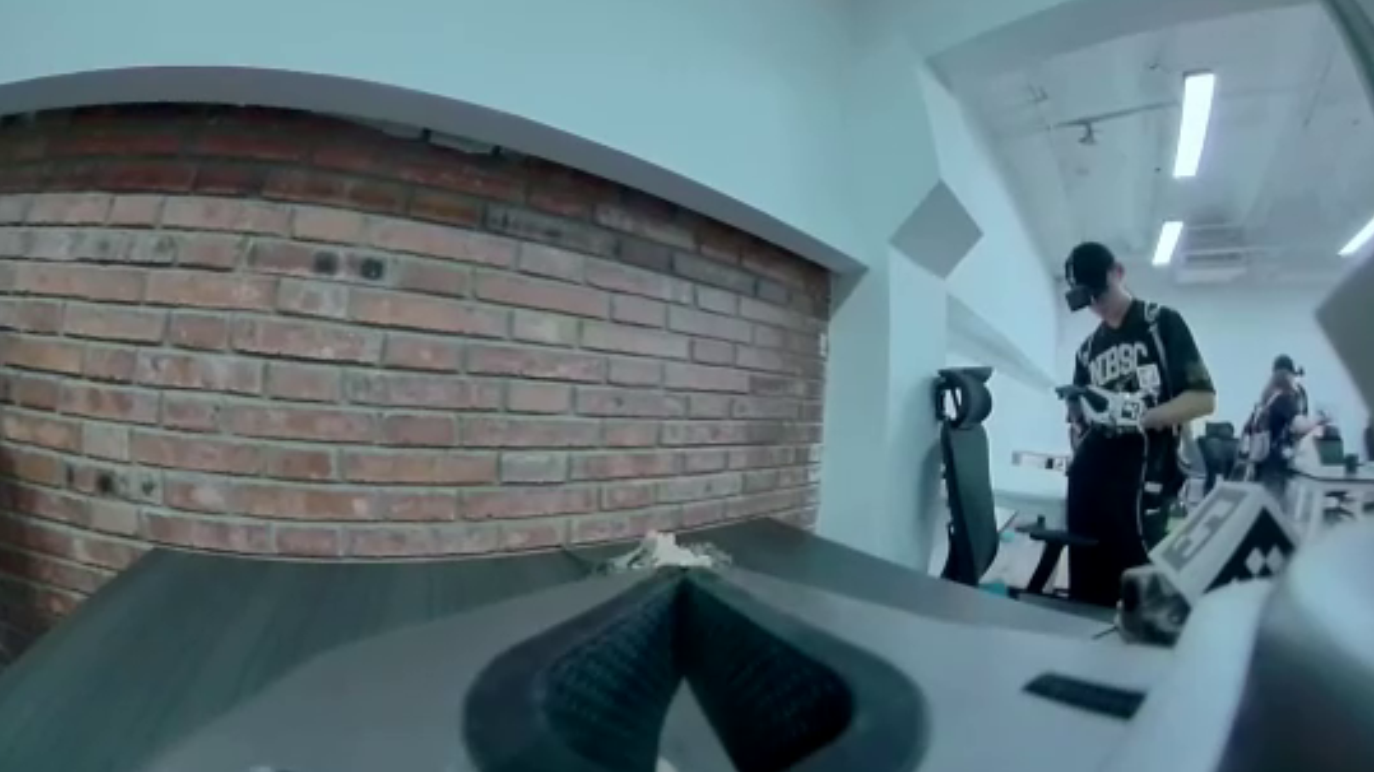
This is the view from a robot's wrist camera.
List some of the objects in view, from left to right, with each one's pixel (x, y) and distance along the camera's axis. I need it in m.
- crumpled white tissue: [658, 549]; 0.473 m
- black office chair: [962, 396]; 0.897 m

